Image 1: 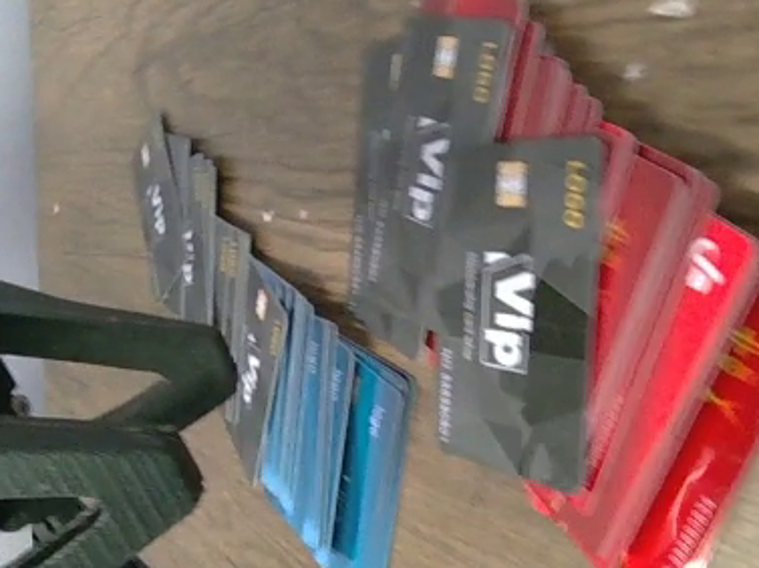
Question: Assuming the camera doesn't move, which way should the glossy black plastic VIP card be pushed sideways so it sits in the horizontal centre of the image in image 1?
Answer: left

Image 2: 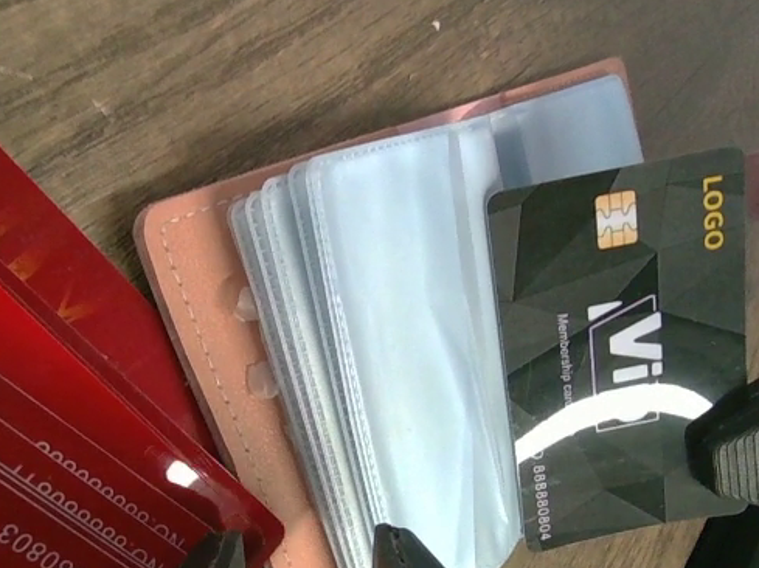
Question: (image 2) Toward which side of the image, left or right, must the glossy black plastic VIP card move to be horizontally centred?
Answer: left

